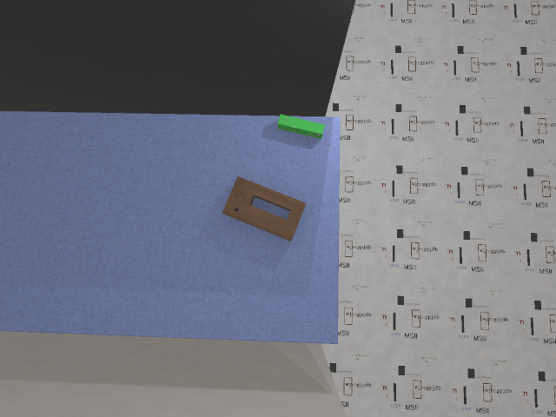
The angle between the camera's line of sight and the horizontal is 83 deg.
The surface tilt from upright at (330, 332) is 90 deg.
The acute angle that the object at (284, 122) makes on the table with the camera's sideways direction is 14 deg.
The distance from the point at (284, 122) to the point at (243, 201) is 24.9 cm.
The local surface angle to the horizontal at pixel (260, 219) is 0 deg.
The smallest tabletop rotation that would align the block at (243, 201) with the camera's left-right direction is 22 deg.
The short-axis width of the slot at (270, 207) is 3.0 cm.
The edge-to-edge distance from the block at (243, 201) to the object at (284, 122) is 18.1 cm.
